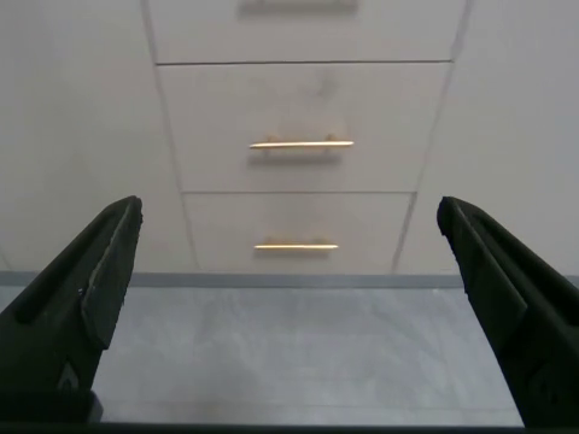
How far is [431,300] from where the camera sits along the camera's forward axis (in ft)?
2.818

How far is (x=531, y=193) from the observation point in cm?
66.7

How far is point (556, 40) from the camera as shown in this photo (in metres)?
0.508

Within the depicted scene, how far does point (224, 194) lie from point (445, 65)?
367mm

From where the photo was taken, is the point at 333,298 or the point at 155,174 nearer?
the point at 155,174

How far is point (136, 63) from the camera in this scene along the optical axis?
0.504 meters

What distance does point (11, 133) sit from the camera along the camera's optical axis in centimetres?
56.5

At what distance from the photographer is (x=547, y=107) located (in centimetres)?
56.7

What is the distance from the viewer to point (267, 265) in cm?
76.6

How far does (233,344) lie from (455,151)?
528 millimetres

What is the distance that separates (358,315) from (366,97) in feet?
1.523

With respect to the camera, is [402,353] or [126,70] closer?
[126,70]

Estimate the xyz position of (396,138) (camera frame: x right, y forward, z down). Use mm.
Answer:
(154, 587, -115)

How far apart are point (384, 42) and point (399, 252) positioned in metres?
0.386

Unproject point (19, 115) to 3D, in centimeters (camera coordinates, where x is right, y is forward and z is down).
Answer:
(-39.2, 54.7, -14.8)

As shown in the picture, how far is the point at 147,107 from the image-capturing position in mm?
545

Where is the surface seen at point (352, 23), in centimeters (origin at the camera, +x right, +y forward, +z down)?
(7.6, 48.2, -23.4)

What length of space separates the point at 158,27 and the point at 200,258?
1.369ft

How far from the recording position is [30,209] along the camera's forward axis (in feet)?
2.175

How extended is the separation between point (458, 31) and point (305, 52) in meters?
0.187
